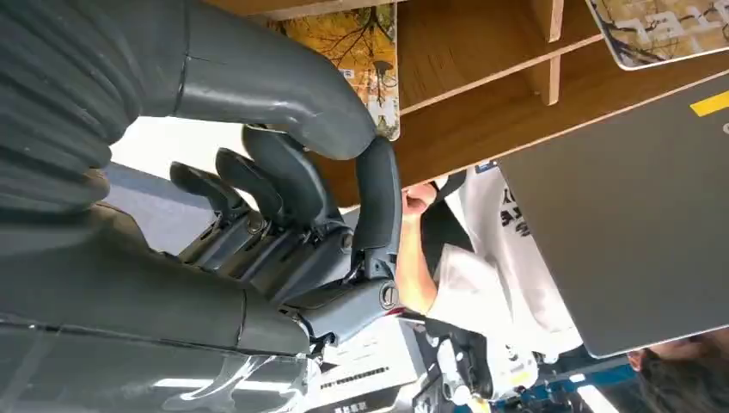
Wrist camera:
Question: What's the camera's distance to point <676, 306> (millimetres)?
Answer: 229 millimetres

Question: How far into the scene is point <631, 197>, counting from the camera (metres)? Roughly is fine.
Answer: 0.26 metres

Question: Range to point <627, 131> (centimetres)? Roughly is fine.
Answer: 28 centimetres

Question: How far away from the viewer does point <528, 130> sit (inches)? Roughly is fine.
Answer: 6 inches

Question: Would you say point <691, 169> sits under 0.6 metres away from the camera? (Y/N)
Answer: Y

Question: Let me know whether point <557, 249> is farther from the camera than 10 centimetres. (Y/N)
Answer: Y

